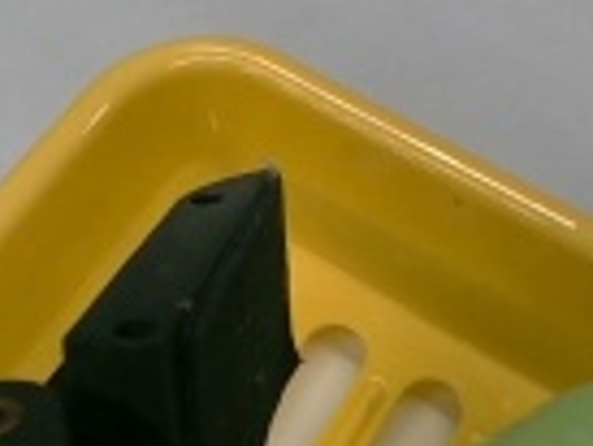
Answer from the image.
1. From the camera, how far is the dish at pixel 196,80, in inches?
about 5.8 in
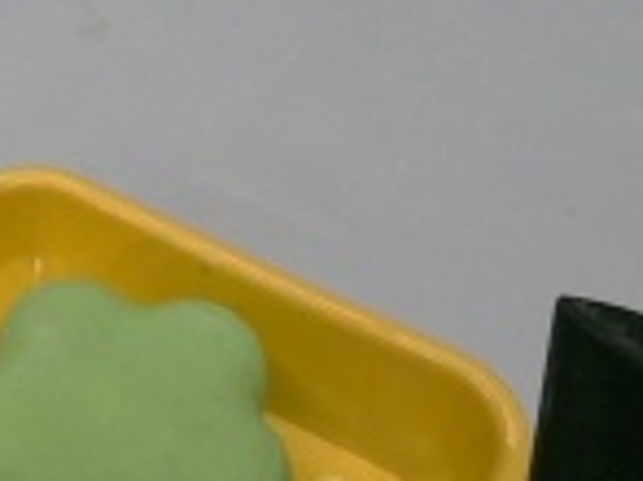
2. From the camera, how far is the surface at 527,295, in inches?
about 9.8 in
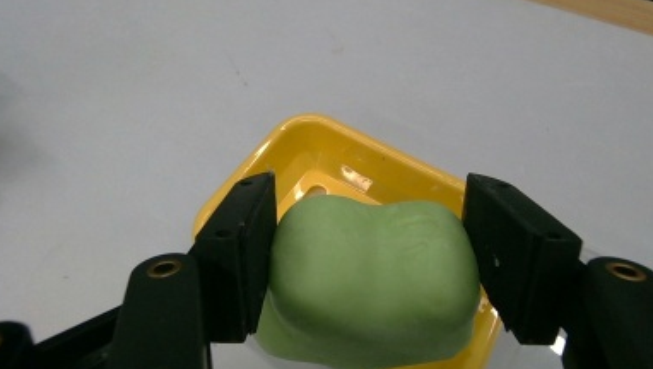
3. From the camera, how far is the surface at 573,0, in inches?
about 11.3 in
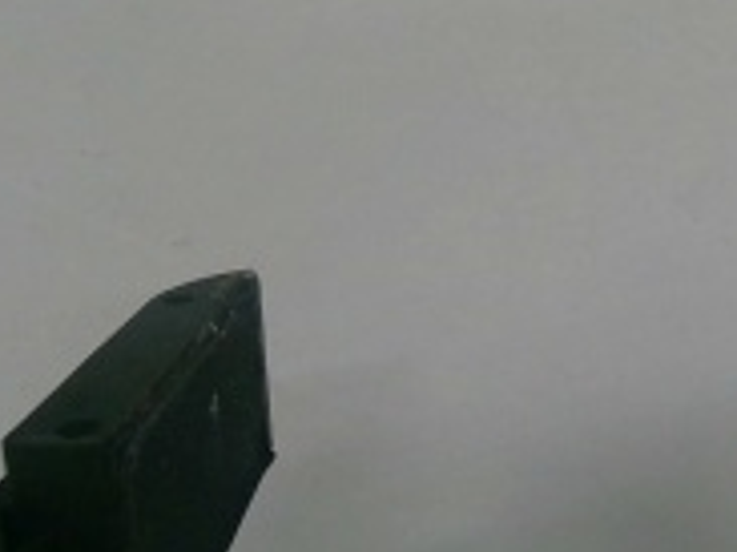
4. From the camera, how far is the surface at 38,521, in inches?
about 2.7 in
